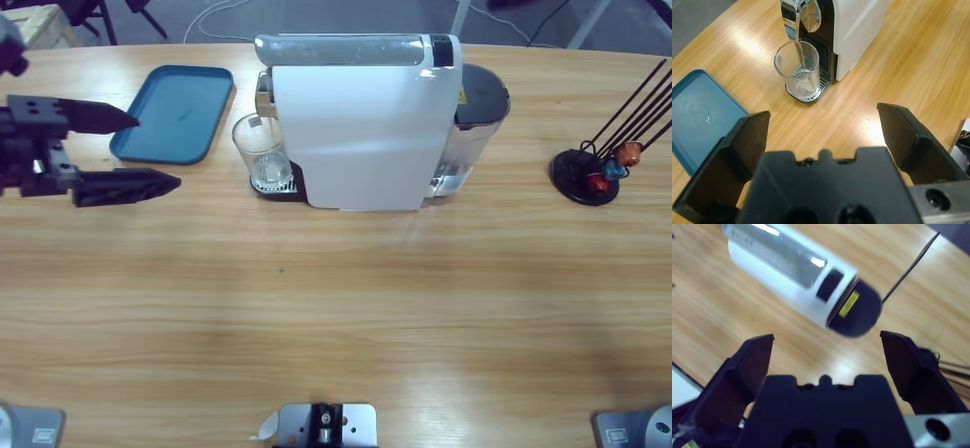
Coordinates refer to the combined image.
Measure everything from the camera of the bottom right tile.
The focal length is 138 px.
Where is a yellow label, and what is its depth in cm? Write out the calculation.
Position in the image: (849, 303)
Endpoints: (841, 315), (857, 292)
Size in the image = sqrt((857 - 841)^2 + (315 - 292)^2) = 28 px
Actual size: about 4.9 cm
Distance from the camera = focal length * actual size / size in the image = 138 * 4.9 / 28 = 24.2 cm
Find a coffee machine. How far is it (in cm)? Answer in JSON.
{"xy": [788, 269], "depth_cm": 19.7}
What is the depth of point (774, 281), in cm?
21.6
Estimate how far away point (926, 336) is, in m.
0.400
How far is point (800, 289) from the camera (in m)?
0.201
